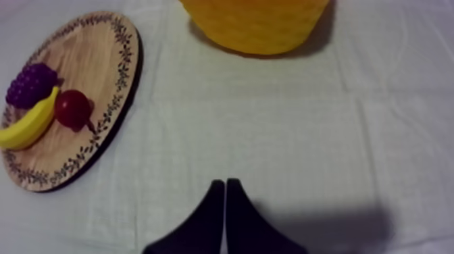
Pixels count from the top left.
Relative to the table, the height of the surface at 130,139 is zero inches.
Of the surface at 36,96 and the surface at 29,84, the surface at 29,84 is higher.
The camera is nine inches above the table.
